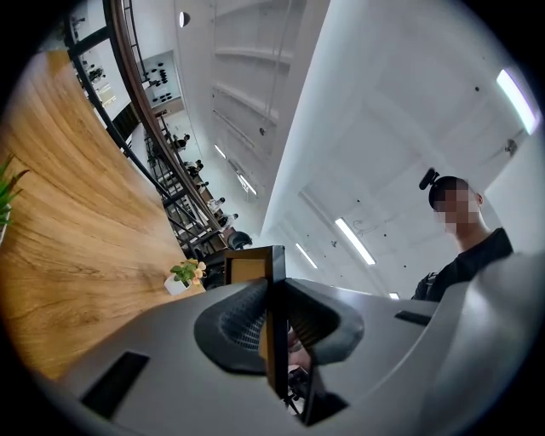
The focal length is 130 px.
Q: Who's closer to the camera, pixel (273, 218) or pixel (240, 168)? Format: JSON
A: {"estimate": "pixel (273, 218)"}
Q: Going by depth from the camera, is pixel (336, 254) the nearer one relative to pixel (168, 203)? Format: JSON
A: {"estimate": false}
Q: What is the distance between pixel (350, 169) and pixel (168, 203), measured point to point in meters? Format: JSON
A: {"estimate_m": 3.00}
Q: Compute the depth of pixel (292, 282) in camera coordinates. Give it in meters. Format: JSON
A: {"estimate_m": 0.09}
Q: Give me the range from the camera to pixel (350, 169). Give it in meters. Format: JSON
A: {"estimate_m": 2.33}
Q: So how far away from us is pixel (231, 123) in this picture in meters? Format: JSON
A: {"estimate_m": 4.03}
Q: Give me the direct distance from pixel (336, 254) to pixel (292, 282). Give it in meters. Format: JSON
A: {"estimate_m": 4.49}
